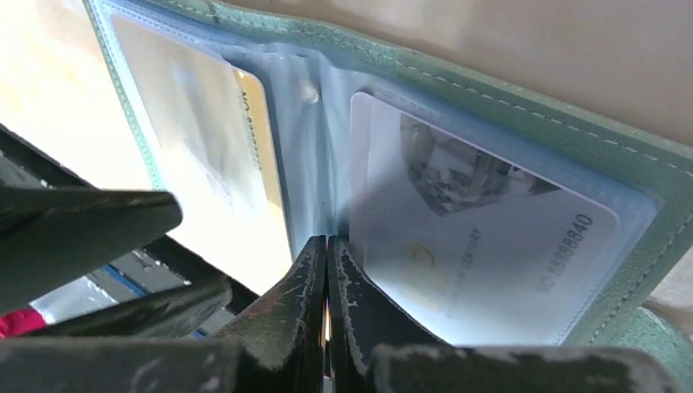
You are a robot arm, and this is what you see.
Prompt: Estimate how far from the lens pixel 343,8 is. (in centimeters) A rough figure will do.
Response: Roughly 10cm from the viewpoint.

Prompt: Estimate how far from the lens pixel 208,240 is. (in centimeters) A rough figure will do.
Response: Roughly 20cm from the viewpoint.

Prompt: Estimate how far from the lens pixel 406,27 is. (in centimeters) A rough figure will do.
Response: Roughly 9cm from the viewpoint.

Prompt: Estimate how far from the lens pixel 143,120 is. (in centimeters) A rough figure will do.
Response: Roughly 16cm from the viewpoint.

Prompt: Estimate how far from the lens pixel 588,78 is. (in centimeters) A rough figure will do.
Response: Roughly 8cm from the viewpoint.

Prompt: Estimate how far from the lens pixel 598,73 is. (in centimeters) A rough figure will do.
Response: Roughly 8cm from the viewpoint.

